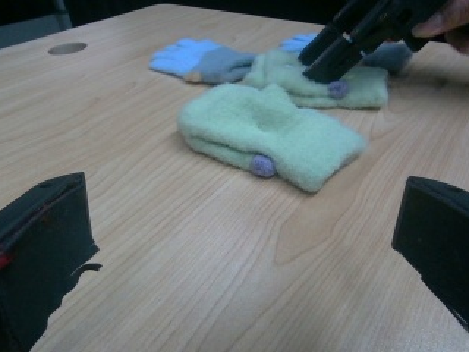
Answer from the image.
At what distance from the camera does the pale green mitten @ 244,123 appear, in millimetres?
~207 millimetres
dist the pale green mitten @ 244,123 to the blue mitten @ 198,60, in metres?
~0.146 metres
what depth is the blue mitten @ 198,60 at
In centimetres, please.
~32.3 centimetres
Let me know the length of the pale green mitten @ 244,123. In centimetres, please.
~10.9 centimetres
